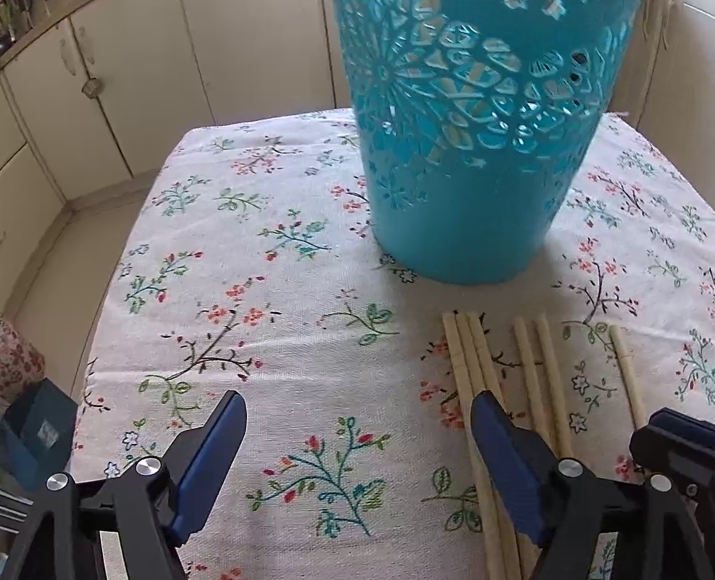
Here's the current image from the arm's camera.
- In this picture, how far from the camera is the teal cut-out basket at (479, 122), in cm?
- 9.6 cm
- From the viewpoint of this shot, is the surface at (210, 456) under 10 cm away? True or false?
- true
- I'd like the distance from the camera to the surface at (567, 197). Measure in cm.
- 20.9 cm
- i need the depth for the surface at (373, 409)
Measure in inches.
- 5.1 in
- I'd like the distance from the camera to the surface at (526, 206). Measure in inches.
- 4.9 in
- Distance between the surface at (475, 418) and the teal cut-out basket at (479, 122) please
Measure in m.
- 0.096 m
